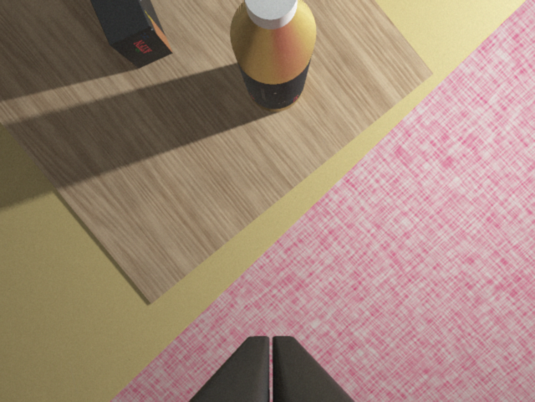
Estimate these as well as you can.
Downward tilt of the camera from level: 86°
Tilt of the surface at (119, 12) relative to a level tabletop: 0°
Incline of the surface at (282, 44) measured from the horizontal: 65°
